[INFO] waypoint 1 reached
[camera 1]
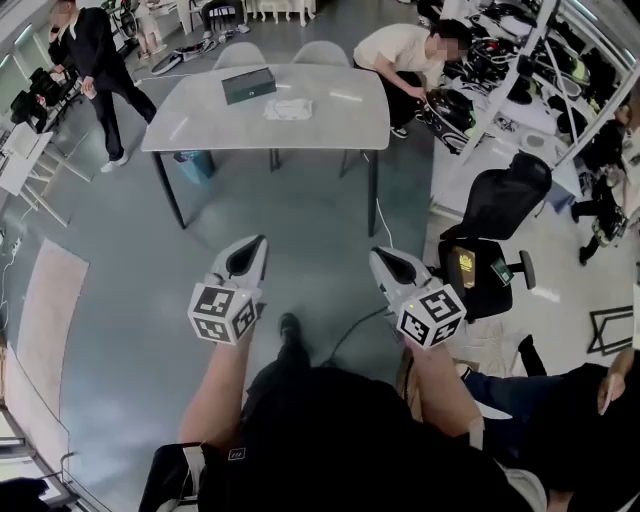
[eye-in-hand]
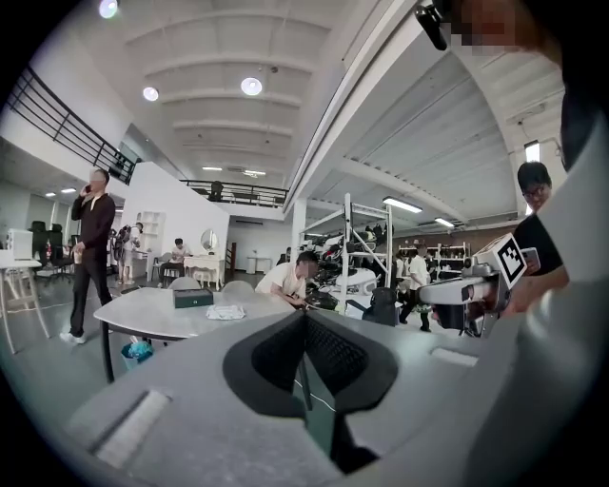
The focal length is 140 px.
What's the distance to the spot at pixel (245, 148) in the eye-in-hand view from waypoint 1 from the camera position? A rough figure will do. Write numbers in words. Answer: twenty-two feet
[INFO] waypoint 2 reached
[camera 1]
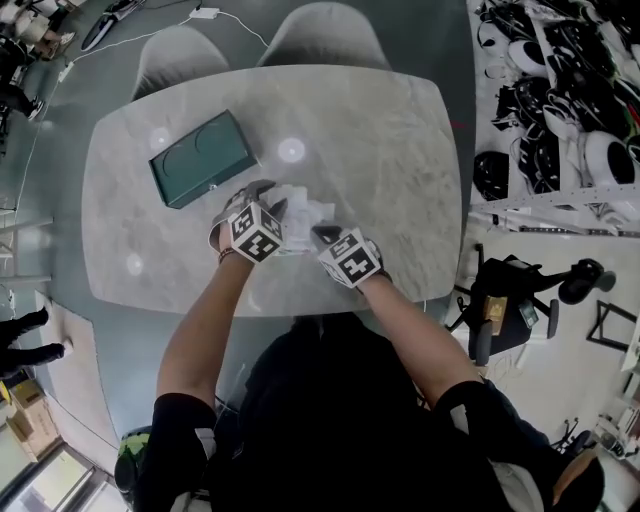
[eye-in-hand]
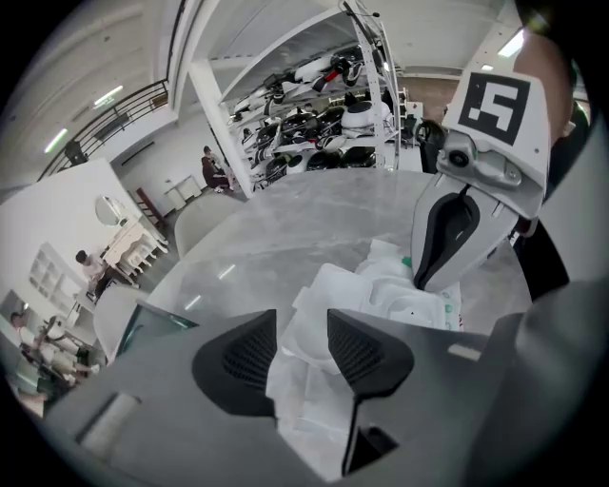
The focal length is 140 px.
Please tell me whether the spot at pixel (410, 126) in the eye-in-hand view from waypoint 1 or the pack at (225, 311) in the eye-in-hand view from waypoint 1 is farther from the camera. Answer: the spot at pixel (410, 126) in the eye-in-hand view from waypoint 1
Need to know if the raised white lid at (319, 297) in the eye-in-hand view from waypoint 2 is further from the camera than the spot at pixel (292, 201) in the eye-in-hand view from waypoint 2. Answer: no
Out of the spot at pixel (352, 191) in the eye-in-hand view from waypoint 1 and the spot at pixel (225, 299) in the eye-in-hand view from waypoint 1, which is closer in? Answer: the spot at pixel (225, 299) in the eye-in-hand view from waypoint 1
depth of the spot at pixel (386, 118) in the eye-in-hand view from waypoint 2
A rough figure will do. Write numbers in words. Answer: three feet
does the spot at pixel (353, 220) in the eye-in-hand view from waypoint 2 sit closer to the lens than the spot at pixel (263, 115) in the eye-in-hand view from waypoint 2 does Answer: yes
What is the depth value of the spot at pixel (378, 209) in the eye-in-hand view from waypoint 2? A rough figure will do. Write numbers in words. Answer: one foot
